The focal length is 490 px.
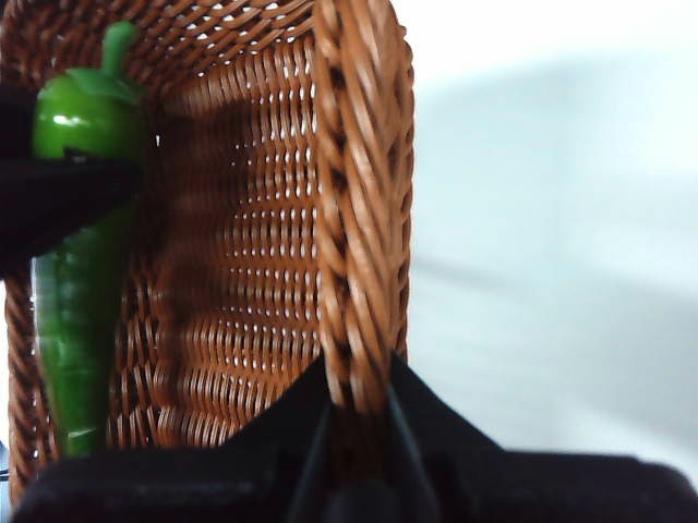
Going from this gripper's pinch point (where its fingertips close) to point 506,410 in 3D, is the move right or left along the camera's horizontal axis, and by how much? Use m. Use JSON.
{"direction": "right", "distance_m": 0.081}

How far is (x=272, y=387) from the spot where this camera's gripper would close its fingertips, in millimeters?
77

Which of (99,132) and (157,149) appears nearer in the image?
(99,132)

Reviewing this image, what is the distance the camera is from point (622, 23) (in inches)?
11.69

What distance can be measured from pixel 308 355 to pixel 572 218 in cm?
18.1

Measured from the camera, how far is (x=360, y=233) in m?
0.101

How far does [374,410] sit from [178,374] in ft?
0.508

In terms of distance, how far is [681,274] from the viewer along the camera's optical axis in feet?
0.800

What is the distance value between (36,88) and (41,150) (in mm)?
61

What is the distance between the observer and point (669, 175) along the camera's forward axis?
25.9 centimetres

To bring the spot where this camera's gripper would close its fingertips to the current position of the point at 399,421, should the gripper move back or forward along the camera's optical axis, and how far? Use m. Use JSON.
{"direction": "back", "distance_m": 0.034}

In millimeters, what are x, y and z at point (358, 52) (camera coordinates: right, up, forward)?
(0, 42, 100)

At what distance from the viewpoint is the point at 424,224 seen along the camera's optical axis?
33.2 cm

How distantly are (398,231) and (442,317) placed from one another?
0.203 m

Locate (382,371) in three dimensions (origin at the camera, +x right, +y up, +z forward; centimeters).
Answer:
(0.5, -2.3, 10.2)

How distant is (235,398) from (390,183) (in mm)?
134

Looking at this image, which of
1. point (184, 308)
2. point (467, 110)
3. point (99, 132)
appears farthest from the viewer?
point (467, 110)

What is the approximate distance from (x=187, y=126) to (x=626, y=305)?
0.234 meters

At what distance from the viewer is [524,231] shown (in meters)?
0.293

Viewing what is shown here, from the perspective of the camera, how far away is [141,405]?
23.1cm

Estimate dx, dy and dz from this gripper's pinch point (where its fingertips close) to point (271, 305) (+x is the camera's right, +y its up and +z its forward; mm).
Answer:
(-35, 12, 71)

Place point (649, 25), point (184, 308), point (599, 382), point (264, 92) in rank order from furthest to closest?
point (649, 25)
point (599, 382)
point (184, 308)
point (264, 92)

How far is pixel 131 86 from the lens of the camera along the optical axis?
0.187m

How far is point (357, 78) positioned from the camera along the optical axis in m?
0.100

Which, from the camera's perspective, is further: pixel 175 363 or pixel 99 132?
pixel 175 363

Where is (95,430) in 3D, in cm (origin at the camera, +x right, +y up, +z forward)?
(-10.5, -6.8, 19.7)

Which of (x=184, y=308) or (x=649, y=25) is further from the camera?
(x=649, y=25)
